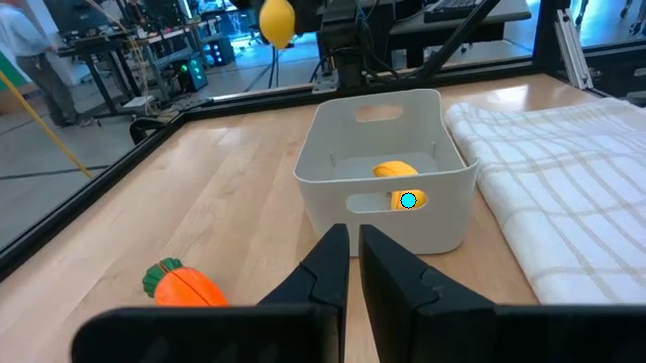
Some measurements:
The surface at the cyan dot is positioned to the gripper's right.
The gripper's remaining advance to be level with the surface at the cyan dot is 14 centimeters.
